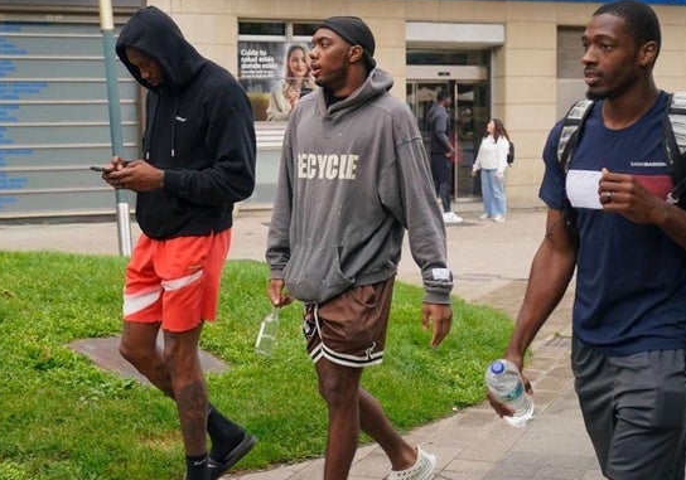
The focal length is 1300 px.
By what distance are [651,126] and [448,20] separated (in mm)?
19110

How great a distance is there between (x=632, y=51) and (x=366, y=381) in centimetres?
401

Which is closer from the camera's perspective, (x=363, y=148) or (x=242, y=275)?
(x=363, y=148)

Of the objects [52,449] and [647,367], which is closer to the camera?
[647,367]

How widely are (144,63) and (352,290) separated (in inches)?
51.3

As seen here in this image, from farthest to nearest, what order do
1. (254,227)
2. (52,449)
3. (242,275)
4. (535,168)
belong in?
(535,168), (254,227), (242,275), (52,449)

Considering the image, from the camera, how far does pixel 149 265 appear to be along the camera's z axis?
5.36m

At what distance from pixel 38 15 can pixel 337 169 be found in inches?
603

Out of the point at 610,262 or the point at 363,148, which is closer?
the point at 610,262

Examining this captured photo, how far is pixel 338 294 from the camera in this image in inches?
190

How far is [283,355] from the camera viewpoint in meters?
7.85

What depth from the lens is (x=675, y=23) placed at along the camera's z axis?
24.6 m

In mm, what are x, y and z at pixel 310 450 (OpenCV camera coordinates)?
(-155, 1016, 6262)

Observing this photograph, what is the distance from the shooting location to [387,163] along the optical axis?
191 inches

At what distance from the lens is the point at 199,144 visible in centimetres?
533

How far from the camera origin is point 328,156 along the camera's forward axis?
4.89 metres

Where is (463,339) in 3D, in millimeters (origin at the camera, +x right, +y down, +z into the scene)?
(824, 682, 8865)

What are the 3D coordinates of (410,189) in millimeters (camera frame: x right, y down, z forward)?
(252, -188, 4838)

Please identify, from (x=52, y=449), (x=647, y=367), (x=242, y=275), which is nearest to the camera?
(x=647, y=367)

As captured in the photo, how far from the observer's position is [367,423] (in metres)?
5.20

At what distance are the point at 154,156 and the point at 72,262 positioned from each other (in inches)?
214

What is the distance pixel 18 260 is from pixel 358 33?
632 cm

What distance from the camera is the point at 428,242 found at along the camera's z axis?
4831 mm
